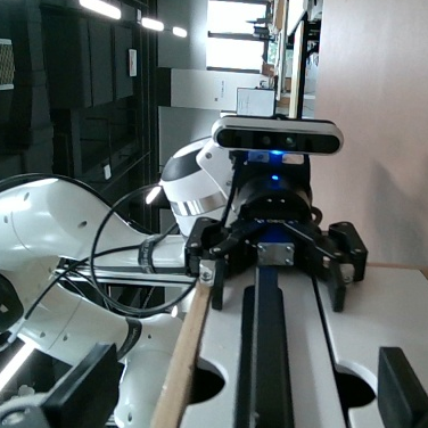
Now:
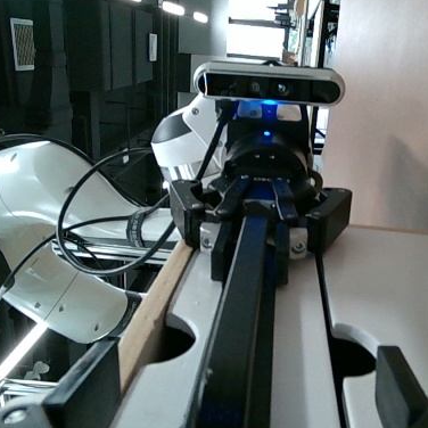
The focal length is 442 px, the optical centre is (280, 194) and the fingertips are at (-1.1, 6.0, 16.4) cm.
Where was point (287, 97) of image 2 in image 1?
[293, 148]
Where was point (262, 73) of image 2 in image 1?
[272, 128]
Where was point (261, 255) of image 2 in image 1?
[276, 299]
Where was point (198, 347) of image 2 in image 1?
[230, 387]
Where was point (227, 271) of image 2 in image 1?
[250, 316]
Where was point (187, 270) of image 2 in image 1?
[207, 315]
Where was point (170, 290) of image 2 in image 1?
[197, 336]
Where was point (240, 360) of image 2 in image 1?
[276, 404]
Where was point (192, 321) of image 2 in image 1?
[220, 363]
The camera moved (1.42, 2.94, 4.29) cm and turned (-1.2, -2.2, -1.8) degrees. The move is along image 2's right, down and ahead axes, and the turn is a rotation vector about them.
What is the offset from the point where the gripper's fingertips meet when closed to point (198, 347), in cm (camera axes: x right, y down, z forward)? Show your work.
Match in image 1: (230, 387)
Lens distortion: small
With the camera's turn undone = (230, 387) rotated by (1.2, 2.2, 1.8) degrees = (242, 374)
Shift in x = 242 − 198 = 44 px
Pixels from centre = 242 − 280 = -38 px
Depth = (focal length × move right − pixels from centre × move ahead) ÷ shift = (442 × 1.42 − (-38) × 4.29) ÷ 44 = (627.64 − (-163.02)) ÷ 44 = 790.66 ÷ 44 = 18.0 cm
Right of the camera = (x − centre x) × depth ÷ focal length = (198 − 280) × 18.0 ÷ 442 = -3.3 cm
Down from the camera = (y − centre y) × depth ÷ focal length = (347 − 194) × 18.0 ÷ 442 = 6.2 cm
Offset = (right, down, depth) − fingertips = (-3.3, 6.2, 18.0) − (-1.1, 6.0, 16.4) = (-2.2, 0.2, 1.6) cm
Between the fingers? no
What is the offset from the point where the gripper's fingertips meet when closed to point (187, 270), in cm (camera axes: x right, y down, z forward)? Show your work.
Match in image 1: (207, 315)
Lens distortion: small
With the camera's turn undone = (207, 315) rotated by (1.2, 2.2, 1.8) degrees = (221, 302)
Shift in x = 221 − 187 = 34 px
Pixels from centre = 221 − 280 = -59 px
Depth = (focal length × move right − pixels from centre × move ahead) ÷ shift = (442 × 1.42 − (-59) × 4.29) ÷ 34 = (627.64 − (-253.11)) ÷ 34 = 880.75 ÷ 34 = 25.9 cm
Right of the camera = (x − centre x) × depth ÷ focal length = (187 − 280) × 25.9 ÷ 442 = -5.4 cm
Down from the camera = (y − centre y) × depth ÷ focal length = (270 − 194) × 25.9 ÷ 442 = 4.5 cm
Offset = (right, down, depth) − fingertips = (-5.4, 4.5, 25.9) − (-1.1, 6.0, 16.4) = (-4.3, -1.5, 9.5) cm
Between the fingers? no
